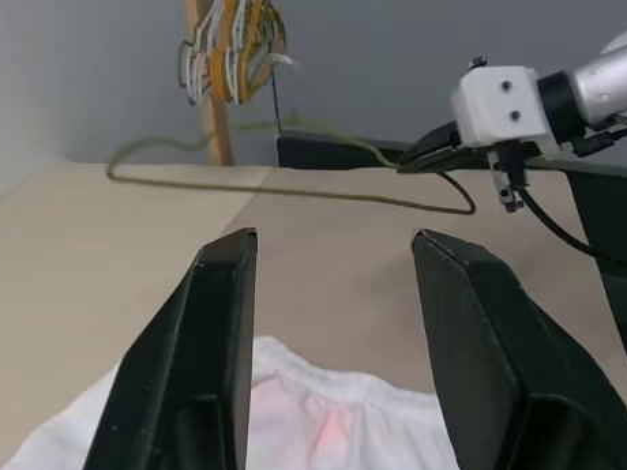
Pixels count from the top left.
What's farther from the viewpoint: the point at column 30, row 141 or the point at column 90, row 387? The point at column 30, row 141.
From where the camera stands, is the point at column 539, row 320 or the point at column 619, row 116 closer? The point at column 539, row 320.
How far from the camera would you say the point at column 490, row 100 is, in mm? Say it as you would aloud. Three hundred forty millimetres.
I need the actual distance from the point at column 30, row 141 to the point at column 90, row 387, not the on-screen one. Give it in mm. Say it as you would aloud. Five hundred thirty-one millimetres.
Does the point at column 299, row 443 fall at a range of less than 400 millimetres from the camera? Yep.
